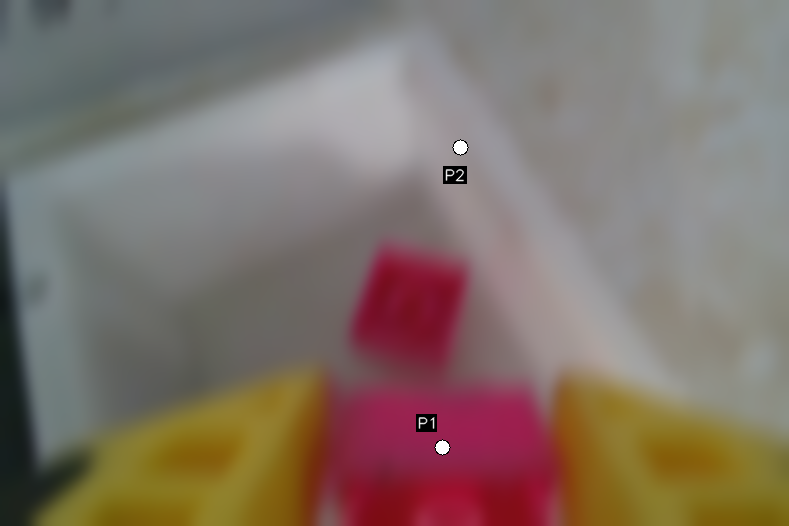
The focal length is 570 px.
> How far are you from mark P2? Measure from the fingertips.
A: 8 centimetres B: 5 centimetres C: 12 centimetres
A
